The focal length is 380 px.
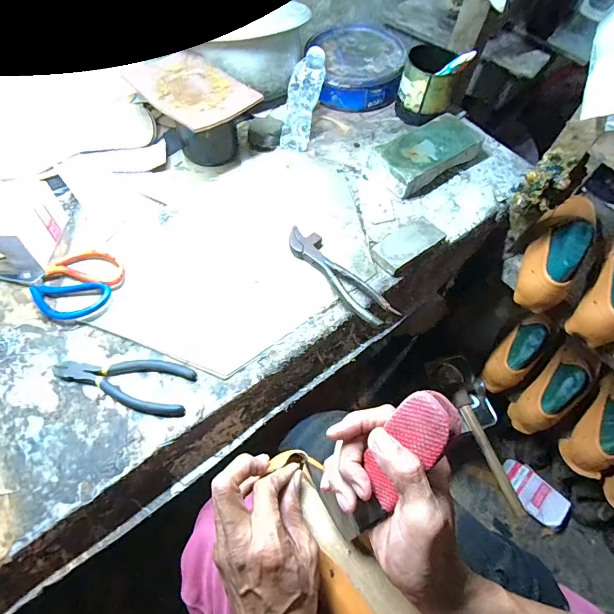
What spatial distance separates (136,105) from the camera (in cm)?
61.5

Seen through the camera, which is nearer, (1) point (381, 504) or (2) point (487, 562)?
(1) point (381, 504)

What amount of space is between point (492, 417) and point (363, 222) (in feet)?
1.666

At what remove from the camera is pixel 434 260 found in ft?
1.818

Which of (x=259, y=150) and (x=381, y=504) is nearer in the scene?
(x=381, y=504)

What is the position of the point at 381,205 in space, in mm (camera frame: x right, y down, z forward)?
(116, -157, 588)

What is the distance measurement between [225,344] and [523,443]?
84.2 centimetres

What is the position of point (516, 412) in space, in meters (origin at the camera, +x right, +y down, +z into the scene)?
(0.424, 0.213, 0.768)

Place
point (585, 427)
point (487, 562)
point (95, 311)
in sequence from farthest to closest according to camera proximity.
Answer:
point (585, 427)
point (95, 311)
point (487, 562)

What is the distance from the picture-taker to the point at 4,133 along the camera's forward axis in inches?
22.10

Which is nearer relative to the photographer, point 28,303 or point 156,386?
point 156,386

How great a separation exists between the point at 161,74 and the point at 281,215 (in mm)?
276

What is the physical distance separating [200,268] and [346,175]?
0.289 m

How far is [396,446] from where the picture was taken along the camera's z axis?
266mm

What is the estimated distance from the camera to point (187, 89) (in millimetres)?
558

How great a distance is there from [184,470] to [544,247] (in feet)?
2.060

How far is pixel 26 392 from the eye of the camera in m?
0.415

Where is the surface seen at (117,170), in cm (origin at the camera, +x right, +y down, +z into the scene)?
(-29.4, -21.2, 59.0)

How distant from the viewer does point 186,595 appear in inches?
15.67

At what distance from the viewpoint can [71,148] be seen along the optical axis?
1.943ft

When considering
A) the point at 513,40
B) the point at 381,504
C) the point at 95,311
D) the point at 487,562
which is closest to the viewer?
the point at 381,504

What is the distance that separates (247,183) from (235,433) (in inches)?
14.83

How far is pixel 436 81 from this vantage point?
2.036ft
